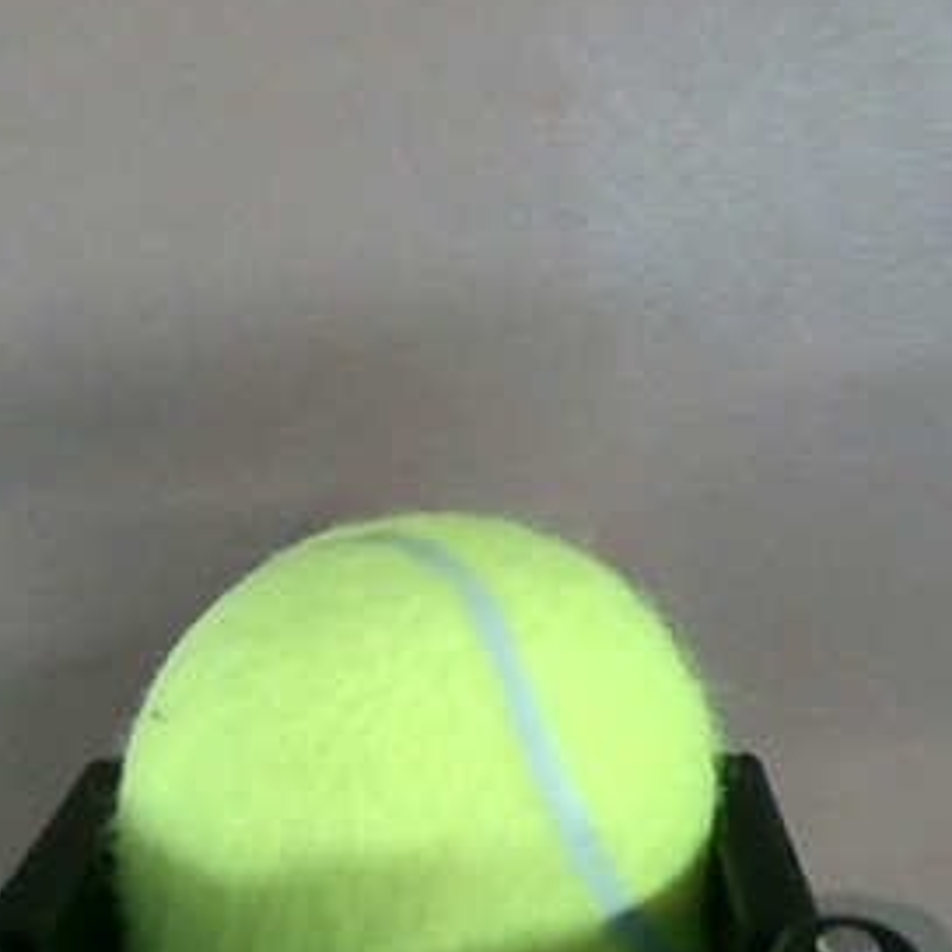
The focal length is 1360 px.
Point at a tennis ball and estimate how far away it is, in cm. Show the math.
Location: (414, 813)
Edges: (113, 834), (708, 834)
Size in pixels = 708 - 113 = 595 px
True size ≈ 6.1 cm
Distance = focal length × true size / size in pixels = 1360 × 6.1 / 595 = 13.9 cm
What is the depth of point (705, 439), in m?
0.25
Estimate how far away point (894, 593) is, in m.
0.25
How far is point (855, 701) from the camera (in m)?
0.25
